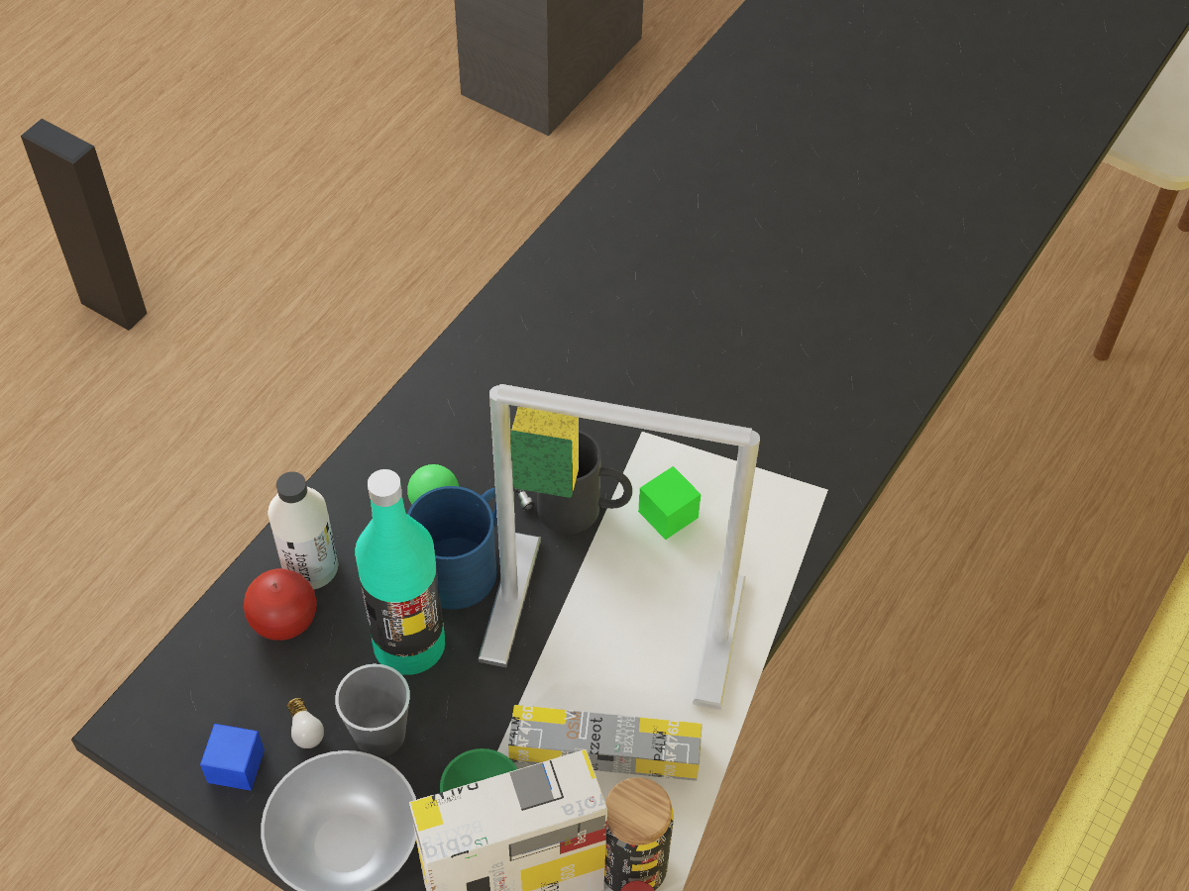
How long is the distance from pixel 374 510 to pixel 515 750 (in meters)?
0.302

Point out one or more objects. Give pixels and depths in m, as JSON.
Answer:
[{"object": "mug", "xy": [459, 535], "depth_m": 1.847}, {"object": "jar", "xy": [637, 834], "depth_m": 1.510}]

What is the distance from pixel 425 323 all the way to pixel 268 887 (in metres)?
1.066

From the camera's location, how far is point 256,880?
242.9cm

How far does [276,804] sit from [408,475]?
1.405 ft

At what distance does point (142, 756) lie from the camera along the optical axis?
1.701 m

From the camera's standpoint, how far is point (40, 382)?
294.7 centimetres

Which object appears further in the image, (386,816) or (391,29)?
(391,29)

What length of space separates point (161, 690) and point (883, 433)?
852 mm

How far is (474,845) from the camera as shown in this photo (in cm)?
144.6

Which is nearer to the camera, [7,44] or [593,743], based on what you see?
[593,743]

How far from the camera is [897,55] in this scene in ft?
7.616

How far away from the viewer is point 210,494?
281.6 cm

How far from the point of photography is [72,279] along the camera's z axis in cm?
299.3

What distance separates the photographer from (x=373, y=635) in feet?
5.653

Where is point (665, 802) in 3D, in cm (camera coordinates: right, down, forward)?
(6.4, 32.4, 152.8)

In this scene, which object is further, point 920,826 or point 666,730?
point 920,826

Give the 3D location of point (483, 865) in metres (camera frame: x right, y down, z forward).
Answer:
(-0.098, 0.369, 1.479)
